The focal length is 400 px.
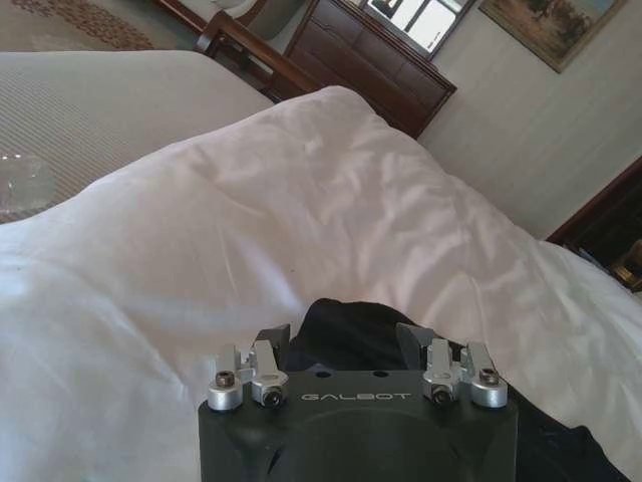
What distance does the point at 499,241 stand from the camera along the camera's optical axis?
1.058m

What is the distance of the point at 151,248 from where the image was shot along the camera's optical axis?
0.887ft

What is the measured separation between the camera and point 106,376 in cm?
20.1

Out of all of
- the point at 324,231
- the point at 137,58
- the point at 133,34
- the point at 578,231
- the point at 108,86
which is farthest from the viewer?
the point at 578,231

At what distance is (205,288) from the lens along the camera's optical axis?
288 mm

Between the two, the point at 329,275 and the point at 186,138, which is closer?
the point at 329,275

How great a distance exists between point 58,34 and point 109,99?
1.489 meters

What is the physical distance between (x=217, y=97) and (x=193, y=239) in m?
0.988

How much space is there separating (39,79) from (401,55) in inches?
96.30

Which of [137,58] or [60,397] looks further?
[137,58]

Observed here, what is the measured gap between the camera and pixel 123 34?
2306 mm

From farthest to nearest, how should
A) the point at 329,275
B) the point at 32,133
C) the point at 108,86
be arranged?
the point at 108,86
the point at 32,133
the point at 329,275

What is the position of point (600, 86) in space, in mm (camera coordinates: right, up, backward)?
(2102, 1210, -2974)

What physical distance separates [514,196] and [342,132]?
2990 millimetres

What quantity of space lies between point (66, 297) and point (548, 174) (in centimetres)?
376.5

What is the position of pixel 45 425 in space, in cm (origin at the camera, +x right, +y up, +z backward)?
(-12.2, -7.8, -17.2)

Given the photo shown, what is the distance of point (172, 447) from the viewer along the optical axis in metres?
0.220

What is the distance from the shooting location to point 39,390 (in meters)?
0.176

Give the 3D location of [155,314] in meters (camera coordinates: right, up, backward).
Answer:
(-0.102, -0.042, -0.242)

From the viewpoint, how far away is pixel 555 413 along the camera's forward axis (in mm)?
523

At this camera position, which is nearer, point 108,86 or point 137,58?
point 108,86

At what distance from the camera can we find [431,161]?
1352 mm

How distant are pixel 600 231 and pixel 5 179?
3898 millimetres
